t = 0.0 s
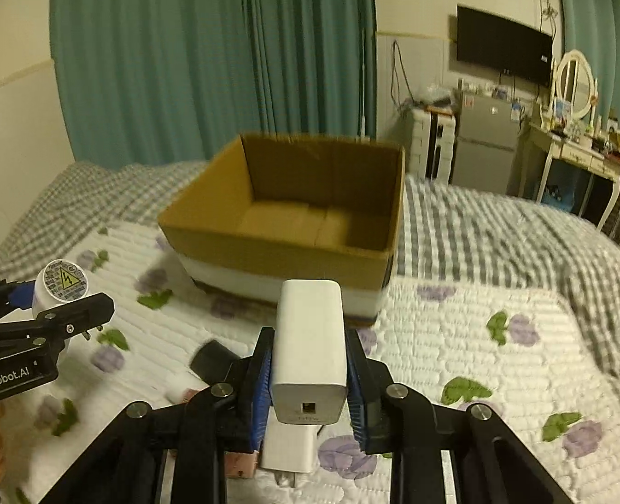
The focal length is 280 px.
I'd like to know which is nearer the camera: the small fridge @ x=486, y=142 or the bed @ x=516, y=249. In the depth comparison of the small fridge @ x=486, y=142 and the bed @ x=516, y=249, the closer one is the bed.
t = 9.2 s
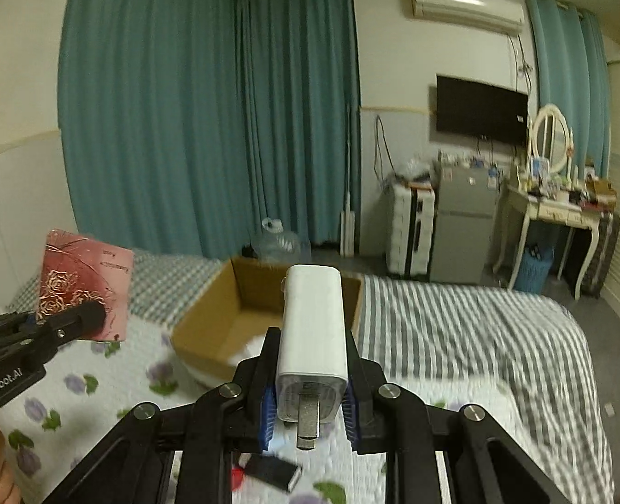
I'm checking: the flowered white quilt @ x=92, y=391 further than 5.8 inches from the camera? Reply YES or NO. YES
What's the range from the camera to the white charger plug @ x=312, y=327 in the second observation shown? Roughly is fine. The depth of the white charger plug @ x=312, y=327 in the second observation shown is 3 inches.
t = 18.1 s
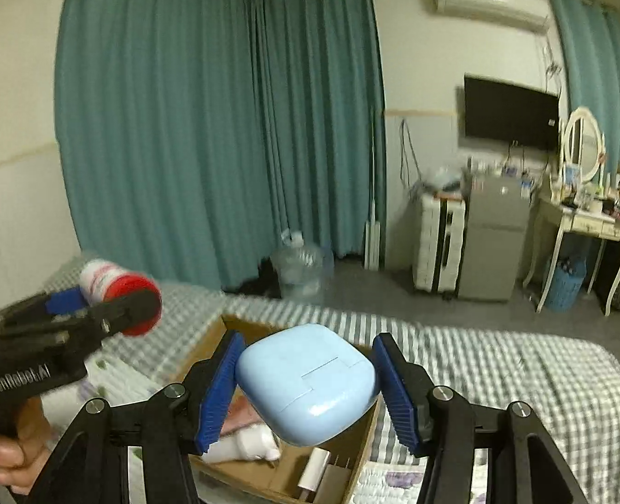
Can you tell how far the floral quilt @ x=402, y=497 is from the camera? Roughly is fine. Relative to the camera, the floral quilt @ x=402, y=497 sits at a depth of 9 inches.
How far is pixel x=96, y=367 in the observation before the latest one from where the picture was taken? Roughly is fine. Pixel x=96, y=367 in the observation before the latest one lies at roughly 15 inches from the camera.
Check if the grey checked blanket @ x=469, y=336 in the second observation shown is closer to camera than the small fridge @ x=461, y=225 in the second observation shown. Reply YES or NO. YES
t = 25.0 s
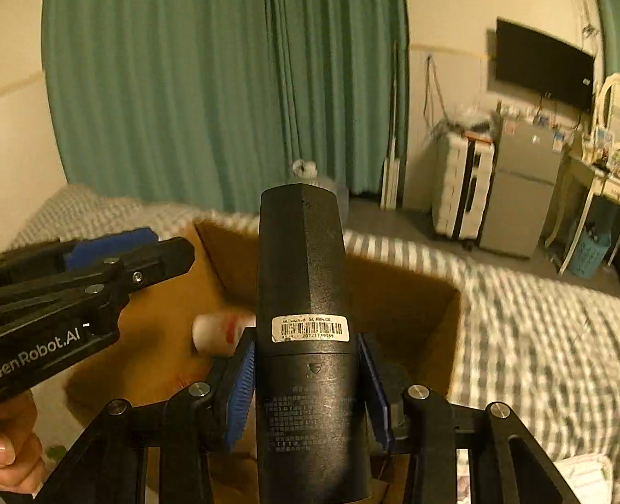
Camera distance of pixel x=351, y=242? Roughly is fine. Pixel x=351, y=242 sits 14 inches from the camera.
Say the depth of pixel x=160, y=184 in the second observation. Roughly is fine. The depth of pixel x=160, y=184 in the second observation is 52 inches.
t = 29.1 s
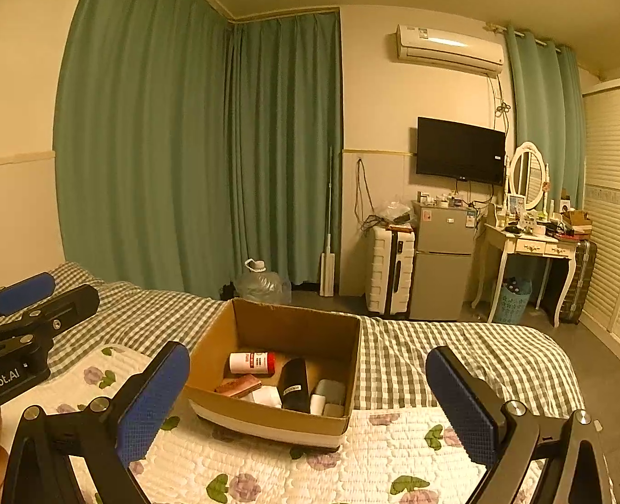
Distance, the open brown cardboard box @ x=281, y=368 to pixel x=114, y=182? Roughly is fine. The actual distance between the open brown cardboard box @ x=281, y=368 and pixel x=114, y=182 is close to 47 inches.
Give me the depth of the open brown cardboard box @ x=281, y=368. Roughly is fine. The z-distance from the camera to the open brown cardboard box @ x=281, y=368 is 18 inches.
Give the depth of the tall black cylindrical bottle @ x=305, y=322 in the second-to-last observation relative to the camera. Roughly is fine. The tall black cylindrical bottle @ x=305, y=322 in the second-to-last observation has a depth from the camera of 4 inches.
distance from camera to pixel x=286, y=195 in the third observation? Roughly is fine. Measured from the camera, pixel x=286, y=195 in the third observation is 90 inches away.
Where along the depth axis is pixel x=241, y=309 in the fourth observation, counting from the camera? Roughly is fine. In camera coordinates, pixel x=241, y=309 in the fourth observation has a depth of 11 inches.
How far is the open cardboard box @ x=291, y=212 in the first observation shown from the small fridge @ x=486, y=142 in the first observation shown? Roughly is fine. The distance of the open cardboard box @ x=291, y=212 in the first observation shown from the small fridge @ x=486, y=142 in the first observation shown is about 62 inches.
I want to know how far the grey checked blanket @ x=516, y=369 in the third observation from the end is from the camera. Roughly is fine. The z-distance from the camera to the grey checked blanket @ x=516, y=369 in the third observation from the end is 13 inches.
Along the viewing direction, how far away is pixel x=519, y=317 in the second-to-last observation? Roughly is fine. Pixel x=519, y=317 in the second-to-last observation sits 10 inches from the camera.
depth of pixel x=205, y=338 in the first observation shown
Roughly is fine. Pixel x=205, y=338 in the first observation shown has a depth from the camera of 11 inches.
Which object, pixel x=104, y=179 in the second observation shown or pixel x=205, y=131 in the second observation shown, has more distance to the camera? Out of pixel x=104, y=179 in the second observation shown and pixel x=205, y=131 in the second observation shown, the one further from the camera is pixel x=205, y=131 in the second observation shown.
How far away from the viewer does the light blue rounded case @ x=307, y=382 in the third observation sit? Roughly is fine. The depth at the light blue rounded case @ x=307, y=382 in the third observation is 4 inches.
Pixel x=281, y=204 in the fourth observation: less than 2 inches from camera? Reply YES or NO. NO
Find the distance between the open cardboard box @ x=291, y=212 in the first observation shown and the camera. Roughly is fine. Relative to the camera, the open cardboard box @ x=291, y=212 in the first observation shown sits at a depth of 16 inches.
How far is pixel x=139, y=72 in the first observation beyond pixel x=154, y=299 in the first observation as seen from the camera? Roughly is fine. Subtracting the depth of pixel x=154, y=299 in the first observation from that of pixel x=139, y=72 in the first observation gives 25 inches.
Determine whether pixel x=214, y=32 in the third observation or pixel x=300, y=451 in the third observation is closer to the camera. Of the two, pixel x=214, y=32 in the third observation and pixel x=300, y=451 in the third observation, the one nearest the camera is pixel x=300, y=451 in the third observation.
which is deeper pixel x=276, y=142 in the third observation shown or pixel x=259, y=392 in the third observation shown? Checking pixel x=276, y=142 in the third observation shown against pixel x=259, y=392 in the third observation shown, the farther from the camera turns out to be pixel x=276, y=142 in the third observation shown.
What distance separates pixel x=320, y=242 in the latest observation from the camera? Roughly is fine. From the lens, pixel x=320, y=242 in the latest observation is about 92 inches away.
